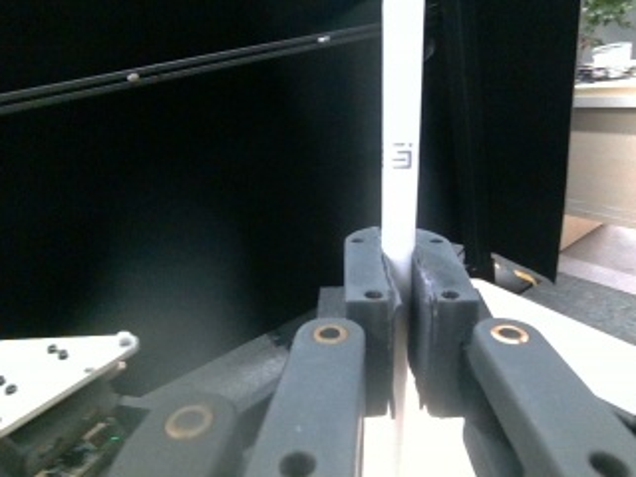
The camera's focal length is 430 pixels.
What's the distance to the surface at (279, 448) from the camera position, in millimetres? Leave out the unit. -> 50
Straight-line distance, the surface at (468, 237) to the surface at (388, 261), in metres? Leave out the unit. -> 1.696
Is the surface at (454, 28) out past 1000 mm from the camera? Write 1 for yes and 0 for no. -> 1
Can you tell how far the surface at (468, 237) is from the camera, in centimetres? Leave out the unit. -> 168.4
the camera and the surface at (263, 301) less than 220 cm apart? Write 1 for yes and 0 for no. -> 1
